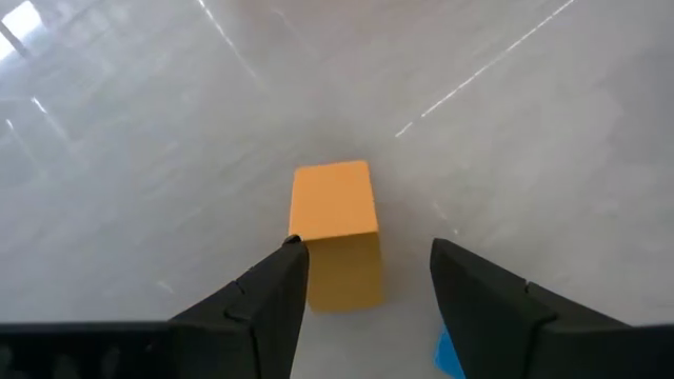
Q1. Does the point at x=170, y=20 appear closer to the camera than the point at x=331, y=197 in this picture?
[A] Yes
[B] No
A1. B

Q2. How far into the scene is the point at x=475, y=293, counting from the camera?
[A] 4 centimetres
[B] 8 centimetres
A2. B

Q3. please estimate depth for the point at x=172, y=292
[A] 36 centimetres
[B] 14 centimetres
[C] 58 centimetres
[D] 23 centimetres
A3. B

Q4. distance from camera to the point at x=12, y=232?
[A] 29 centimetres
[B] 15 centimetres
A4. B

